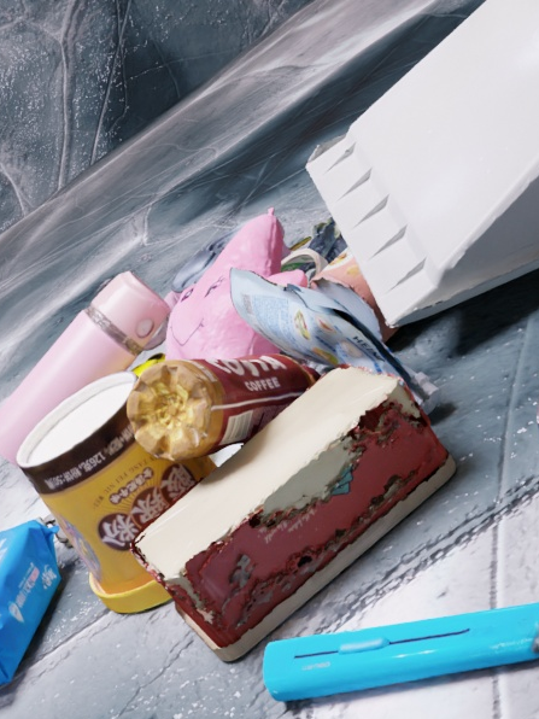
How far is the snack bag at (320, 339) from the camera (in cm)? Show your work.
Edge pixels: (240, 316), (434, 387)
True size ≈ 13.2 cm
Apparent size = √((434 - 240)² + (387 - 316)²) = 207 px
Focal length ≈ 1110 px
Distance from the camera = focal length · true size / apparent size = 1110 · 13.2 / 207 = 70.8 cm
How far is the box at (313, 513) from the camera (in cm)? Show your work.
Edge pixels: (175, 608), (416, 402)
True size ≈ 17.3 cm
Apparent size = √((416 - 175)² + (608 - 402)²) = 317 px
Distance from the camera = focal length · true size / apparent size = 1110 · 17.3 / 317 = 60.6 cm
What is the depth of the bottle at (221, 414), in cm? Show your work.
Edge pixels: (131, 391), (315, 381)
True size ≈ 11.4 cm
Apparent size = √((315 - 131)² + (391 - 381)²) = 184 px
Distance from the camera = focal length · true size / apparent size = 1110 · 11.4 / 184 = 68.8 cm
